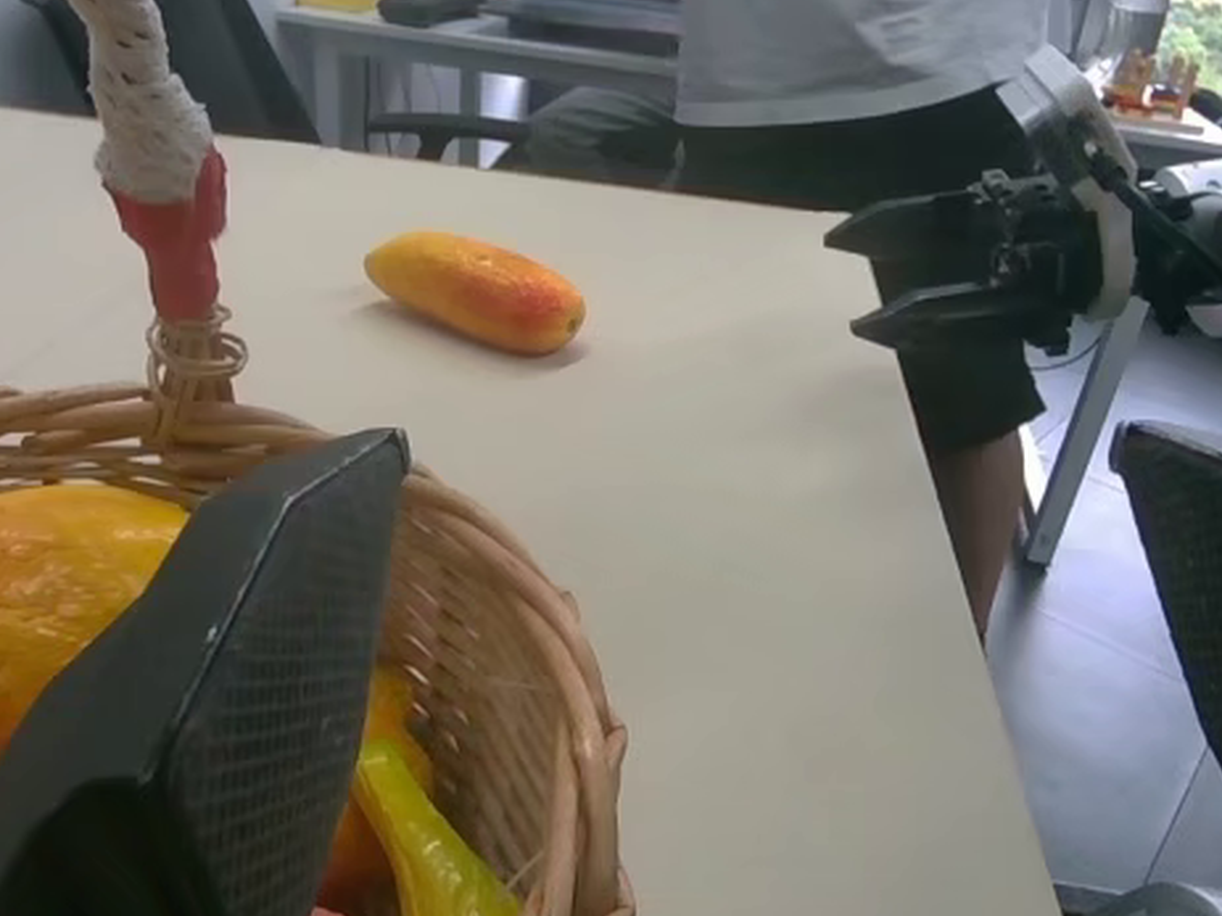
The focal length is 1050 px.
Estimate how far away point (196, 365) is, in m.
0.23
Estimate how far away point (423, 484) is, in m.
0.23
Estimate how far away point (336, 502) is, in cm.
8.3
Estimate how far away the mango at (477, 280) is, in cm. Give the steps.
Real span ~ 4.3 cm
Opposite edges: (458, 330), (491, 246)
Apparent span = sqrt((491 - 458)**2 + (330 - 246)**2) = 90 px
Depth = focal length * real span / apparent span = 1050 * 4.3 / 90 = 50.2 cm
